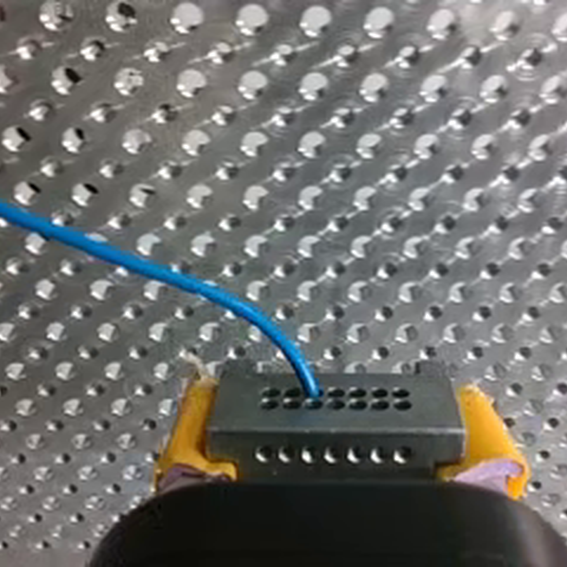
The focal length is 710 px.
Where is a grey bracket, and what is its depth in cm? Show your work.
Pixel: (381, 431)
Edge pixels: (211, 420), (462, 423)
Size in the image = sqrt((462 - 211)^2 + (423 - 420)^2) = 251 px
Actual size: about 4.3 cm
Distance from the camera = focal length * actual size / size in the image = 710 * 4.3 / 251 = 12.2 cm
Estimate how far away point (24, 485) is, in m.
0.335
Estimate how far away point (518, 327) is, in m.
0.290
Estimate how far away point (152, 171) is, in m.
0.249
